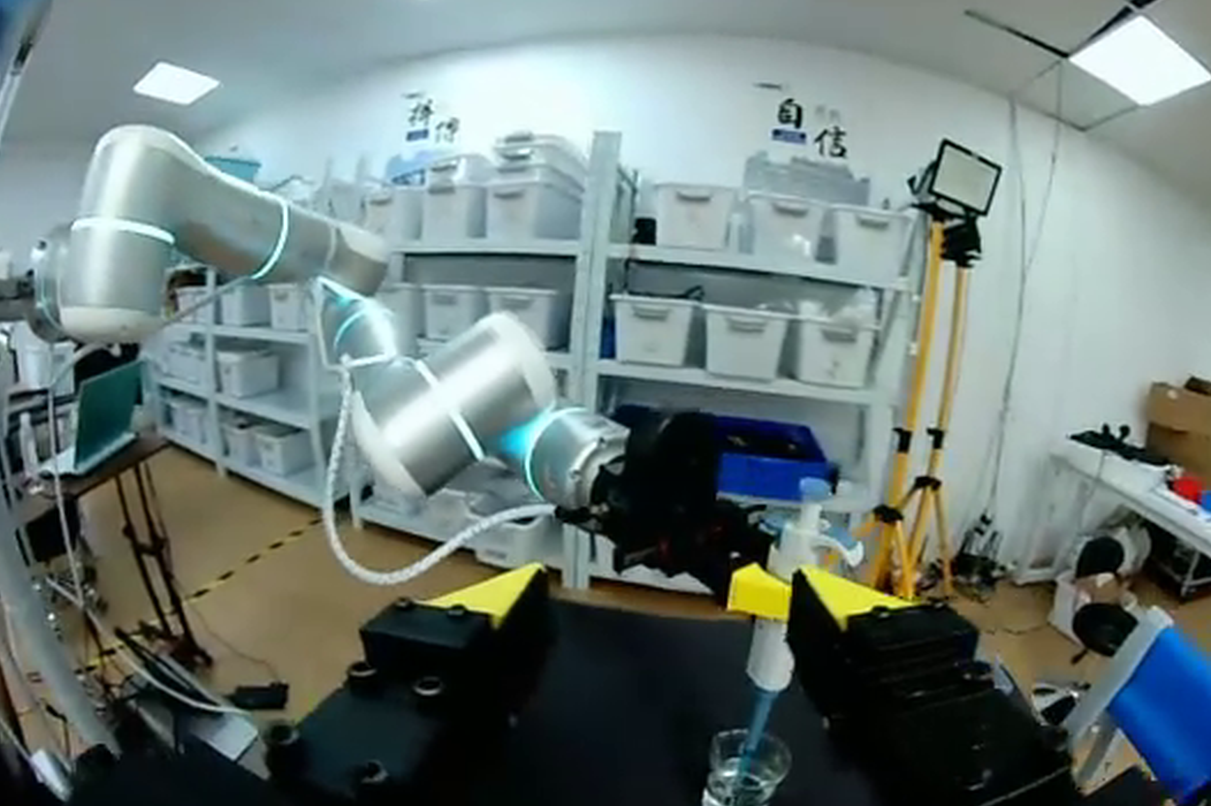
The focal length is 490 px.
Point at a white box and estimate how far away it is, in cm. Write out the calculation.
Location: (654, 325)
Edge pixels: (618, 328), (689, 333)
Size in pixels = √((689 - 618)² + (333 - 328)²) = 71 px
True size ≈ 24.5 cm
Depth = focal length × true size / size in pixels = 490 × 24.5 / 71 = 169.1 cm
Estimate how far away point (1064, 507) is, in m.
2.074
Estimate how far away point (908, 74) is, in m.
1.880
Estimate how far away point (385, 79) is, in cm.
211.8
